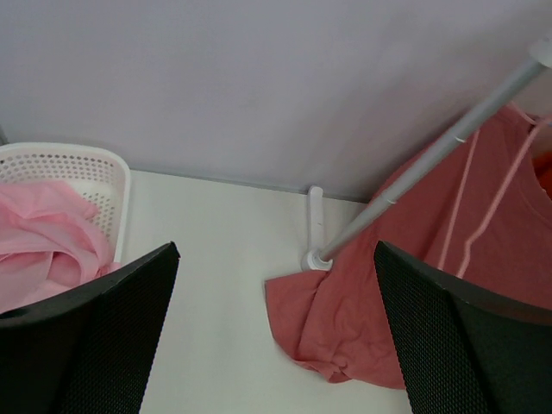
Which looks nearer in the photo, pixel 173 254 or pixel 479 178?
pixel 173 254

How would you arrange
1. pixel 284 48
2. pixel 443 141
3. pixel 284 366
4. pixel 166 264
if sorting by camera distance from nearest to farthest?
pixel 166 264 → pixel 443 141 → pixel 284 48 → pixel 284 366

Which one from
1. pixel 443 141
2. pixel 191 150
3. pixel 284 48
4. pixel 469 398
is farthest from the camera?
pixel 191 150

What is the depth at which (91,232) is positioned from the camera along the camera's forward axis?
532mm

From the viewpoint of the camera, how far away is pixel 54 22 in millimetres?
458

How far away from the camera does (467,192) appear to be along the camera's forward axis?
582mm

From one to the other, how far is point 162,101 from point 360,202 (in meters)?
0.500

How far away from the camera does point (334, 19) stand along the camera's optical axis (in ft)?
1.527

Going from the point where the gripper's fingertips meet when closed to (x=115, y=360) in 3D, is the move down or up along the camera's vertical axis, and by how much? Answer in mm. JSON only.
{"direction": "down", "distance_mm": 25}

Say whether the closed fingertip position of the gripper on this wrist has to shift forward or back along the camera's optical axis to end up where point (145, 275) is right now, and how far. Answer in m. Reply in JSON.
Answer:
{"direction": "back", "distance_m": 0.033}

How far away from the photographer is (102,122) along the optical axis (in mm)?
601

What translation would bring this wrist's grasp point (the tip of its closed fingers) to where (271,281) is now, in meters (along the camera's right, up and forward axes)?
(-0.012, -0.115, 0.473)

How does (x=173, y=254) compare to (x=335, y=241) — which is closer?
(x=173, y=254)

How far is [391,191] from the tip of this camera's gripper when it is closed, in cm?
35.8

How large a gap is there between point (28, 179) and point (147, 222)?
0.218 meters

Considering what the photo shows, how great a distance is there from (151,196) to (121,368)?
0.610 m

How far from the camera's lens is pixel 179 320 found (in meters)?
0.553

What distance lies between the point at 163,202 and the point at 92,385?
2.016ft

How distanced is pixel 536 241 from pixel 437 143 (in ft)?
0.710

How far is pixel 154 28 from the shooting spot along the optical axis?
46.7 cm

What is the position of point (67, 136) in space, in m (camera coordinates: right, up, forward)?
(-0.395, 0.137, 0.625)

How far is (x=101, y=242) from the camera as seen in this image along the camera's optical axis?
52.6 centimetres

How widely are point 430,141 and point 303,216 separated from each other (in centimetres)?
30.1

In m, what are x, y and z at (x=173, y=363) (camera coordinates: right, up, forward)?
(-0.162, -0.237, 0.515)

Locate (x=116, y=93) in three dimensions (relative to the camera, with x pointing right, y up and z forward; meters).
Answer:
(-0.269, 0.192, 0.552)

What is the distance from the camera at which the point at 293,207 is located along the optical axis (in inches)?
29.32

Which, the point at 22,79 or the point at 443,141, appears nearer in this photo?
the point at 443,141
